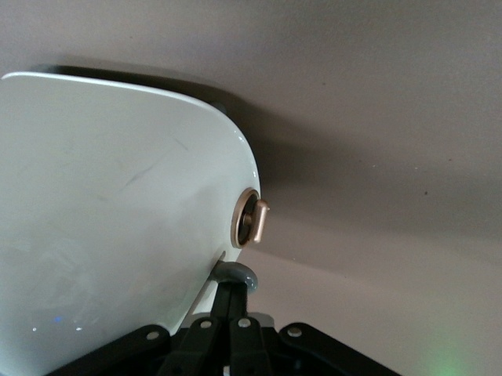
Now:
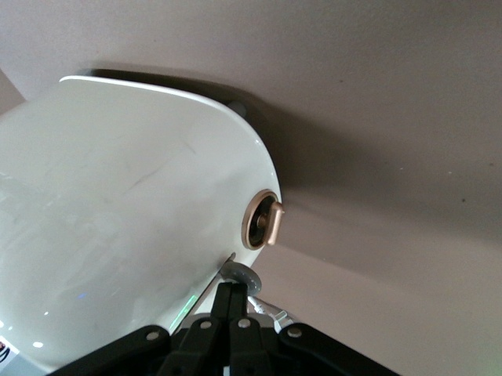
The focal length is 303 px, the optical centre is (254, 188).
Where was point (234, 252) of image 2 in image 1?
[224, 251]
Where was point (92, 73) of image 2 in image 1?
[50, 69]
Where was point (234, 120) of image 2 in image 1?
[220, 119]
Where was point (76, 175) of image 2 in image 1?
[58, 173]
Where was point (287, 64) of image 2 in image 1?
[273, 66]
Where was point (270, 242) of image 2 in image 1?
[256, 240]
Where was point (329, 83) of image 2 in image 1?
[313, 85]
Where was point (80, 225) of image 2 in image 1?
[72, 225]
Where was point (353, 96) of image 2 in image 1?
[335, 98]
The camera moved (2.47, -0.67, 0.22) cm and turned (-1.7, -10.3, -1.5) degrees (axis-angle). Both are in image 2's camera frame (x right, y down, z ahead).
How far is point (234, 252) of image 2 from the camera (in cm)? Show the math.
In image 1: (224, 251)
Lens distortion: small
Without the rotation = (224, 251) rotated by (1.7, 10.3, 1.5) degrees = (277, 241)
Shift in x = 277 - 234 = 43 px
Pixels from centre = 277 - 254 = 23 px
Depth = (focal length * move right - pixels from centre * move ahead) / shift = (303 * 2.47 - 23 * 0.22) / 43 = (748.41 - 5.06) / 43 = 743.35 / 43 = 17.3 cm
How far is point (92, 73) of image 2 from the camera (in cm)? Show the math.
In image 1: (50, 69)
Lens distortion: small
Without the rotation = (50, 69) rotated by (1.7, 10.3, 1.5) degrees = (122, 66)
Shift in x = 122 - 92 = 30 px
Pixels from centre = 122 - 254 = -132 px
Depth = (focal length * move right - pixels from centre * move ahead) / shift = (303 * 2.47 - (-132) * 0.22) / 30 = (748.41 - (-29.04)) / 30 = 777.45 / 30 = 25.9 cm
